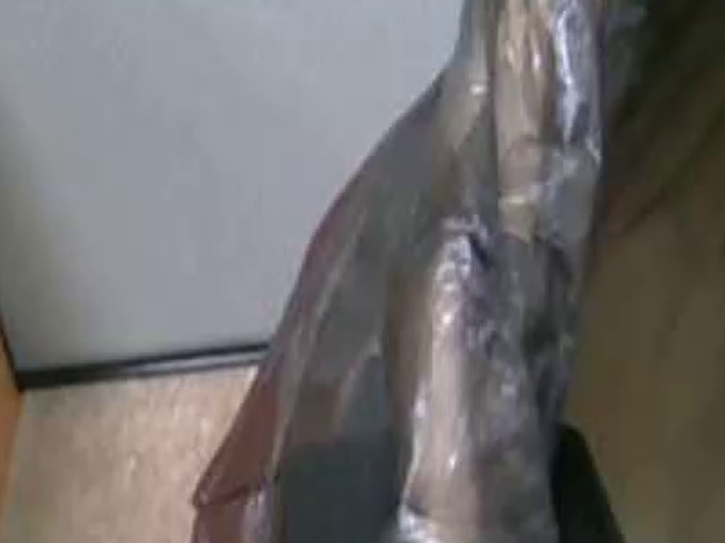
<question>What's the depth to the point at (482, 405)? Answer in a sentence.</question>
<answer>The photo places the point at (482, 405) at a depth of 0.108 metres.</answer>
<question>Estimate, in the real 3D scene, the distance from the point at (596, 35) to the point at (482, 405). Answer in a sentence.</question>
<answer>As the crow flies, the point at (596, 35) to the point at (482, 405) is 0.040 metres.</answer>
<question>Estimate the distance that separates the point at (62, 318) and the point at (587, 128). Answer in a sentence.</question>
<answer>The Euclidean distance from the point at (62, 318) to the point at (587, 128) measures 0.612 metres.</answer>
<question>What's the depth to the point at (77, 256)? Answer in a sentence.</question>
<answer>From the look of it, the point at (77, 256) is 0.645 metres from the camera.</answer>
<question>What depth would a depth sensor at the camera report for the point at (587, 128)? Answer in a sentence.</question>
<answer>Relative to the camera, the point at (587, 128) sits at a depth of 0.118 metres.</answer>
